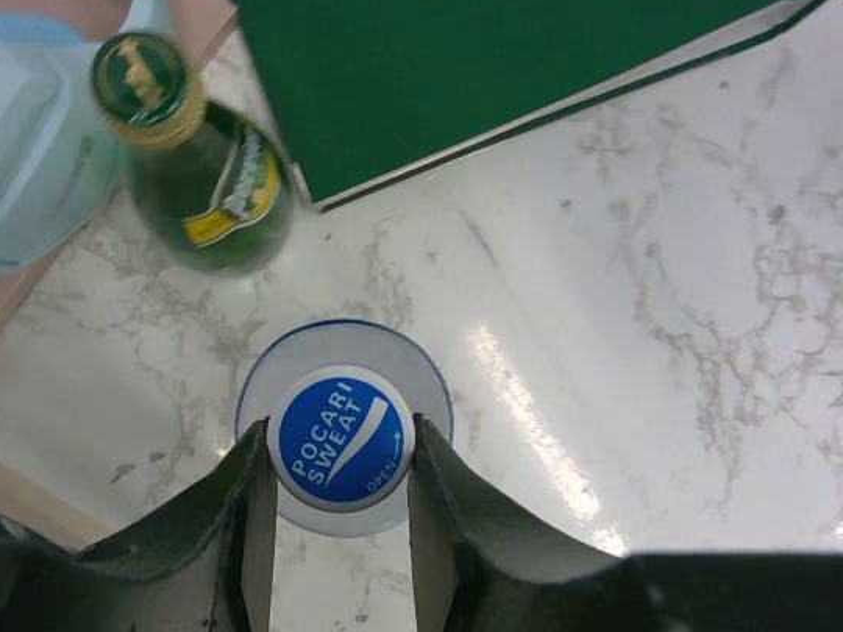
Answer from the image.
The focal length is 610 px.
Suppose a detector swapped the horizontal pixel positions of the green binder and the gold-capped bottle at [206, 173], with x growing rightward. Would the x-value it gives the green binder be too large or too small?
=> too small
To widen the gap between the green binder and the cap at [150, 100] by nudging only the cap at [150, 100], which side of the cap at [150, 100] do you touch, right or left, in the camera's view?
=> right
